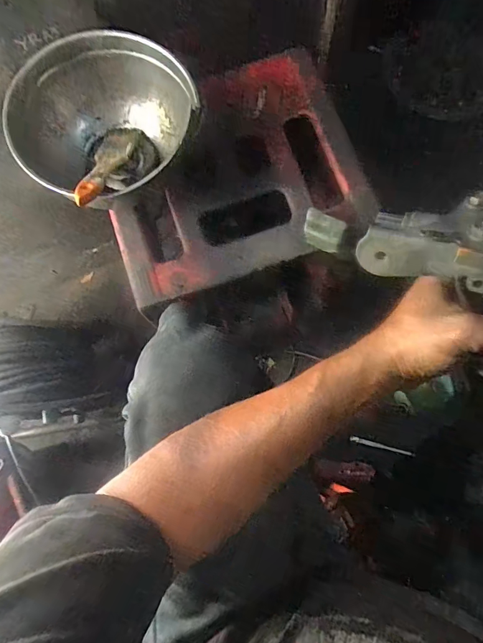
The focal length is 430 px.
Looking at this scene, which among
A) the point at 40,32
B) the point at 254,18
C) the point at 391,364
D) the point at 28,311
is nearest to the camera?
the point at 391,364

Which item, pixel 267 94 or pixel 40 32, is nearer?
pixel 40 32

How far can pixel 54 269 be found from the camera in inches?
34.71

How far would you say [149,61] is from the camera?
1.575 ft

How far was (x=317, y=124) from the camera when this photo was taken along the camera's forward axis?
1.724ft

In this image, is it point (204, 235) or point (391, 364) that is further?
point (204, 235)

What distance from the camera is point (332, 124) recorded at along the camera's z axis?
20.81 inches

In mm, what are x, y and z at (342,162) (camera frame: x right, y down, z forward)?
(120, -190, 514)

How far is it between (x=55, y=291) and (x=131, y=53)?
57.4cm

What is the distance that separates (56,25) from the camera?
0.432m

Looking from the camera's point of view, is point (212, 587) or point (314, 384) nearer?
point (314, 384)

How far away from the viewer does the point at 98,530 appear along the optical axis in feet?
0.891

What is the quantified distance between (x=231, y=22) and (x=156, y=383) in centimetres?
42.3

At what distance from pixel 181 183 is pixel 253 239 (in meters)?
0.101

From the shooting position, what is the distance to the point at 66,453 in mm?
795

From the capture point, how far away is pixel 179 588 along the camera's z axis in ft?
1.266

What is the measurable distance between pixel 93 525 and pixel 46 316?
75.5 cm

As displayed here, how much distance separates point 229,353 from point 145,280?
13.2 centimetres

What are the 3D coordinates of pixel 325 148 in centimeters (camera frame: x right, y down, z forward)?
(10.1, -20.7, 51.5)

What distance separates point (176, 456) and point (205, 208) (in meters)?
0.289

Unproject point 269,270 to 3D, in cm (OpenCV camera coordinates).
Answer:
(3.3, -5.9, 49.7)

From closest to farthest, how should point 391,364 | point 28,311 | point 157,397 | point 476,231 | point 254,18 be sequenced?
point 476,231 < point 391,364 < point 157,397 < point 254,18 < point 28,311

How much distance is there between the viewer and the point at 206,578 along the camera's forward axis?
0.382 m
